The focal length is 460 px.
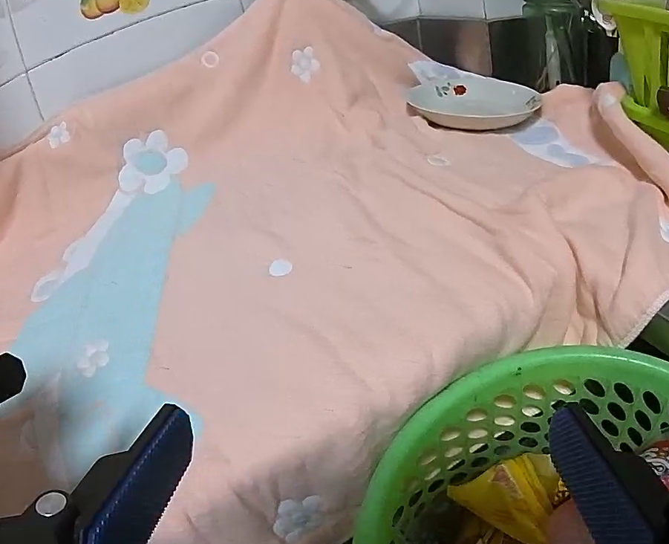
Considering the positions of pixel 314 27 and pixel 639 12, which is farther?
pixel 314 27

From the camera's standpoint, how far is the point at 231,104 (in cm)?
58.6

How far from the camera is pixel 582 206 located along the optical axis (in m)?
0.348

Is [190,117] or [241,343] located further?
[190,117]

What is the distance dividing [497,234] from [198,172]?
40.4cm

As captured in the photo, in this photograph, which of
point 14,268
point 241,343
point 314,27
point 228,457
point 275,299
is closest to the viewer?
point 228,457

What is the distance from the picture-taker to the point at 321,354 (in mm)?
284

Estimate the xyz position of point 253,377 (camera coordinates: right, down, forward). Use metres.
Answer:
(-0.051, 0.066, 0.279)

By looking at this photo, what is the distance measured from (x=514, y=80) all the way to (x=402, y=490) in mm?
622

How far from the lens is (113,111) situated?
1.794 feet

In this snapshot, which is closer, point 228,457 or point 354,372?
point 228,457

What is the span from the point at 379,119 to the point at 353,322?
1.127 ft

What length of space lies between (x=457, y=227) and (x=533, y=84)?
42.5 cm

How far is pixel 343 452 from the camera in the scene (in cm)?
24.8

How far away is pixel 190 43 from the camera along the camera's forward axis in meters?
0.580

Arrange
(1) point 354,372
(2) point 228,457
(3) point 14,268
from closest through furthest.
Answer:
1. (2) point 228,457
2. (1) point 354,372
3. (3) point 14,268

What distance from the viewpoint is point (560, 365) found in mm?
283

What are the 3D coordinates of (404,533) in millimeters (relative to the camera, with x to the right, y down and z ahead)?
(42, 167, 256)

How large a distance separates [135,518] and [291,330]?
231 millimetres

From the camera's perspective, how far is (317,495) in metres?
0.257

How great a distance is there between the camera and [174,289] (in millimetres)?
376

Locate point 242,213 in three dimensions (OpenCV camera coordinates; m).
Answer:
(-0.094, -0.059, 0.458)

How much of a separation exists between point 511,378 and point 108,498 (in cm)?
27.2
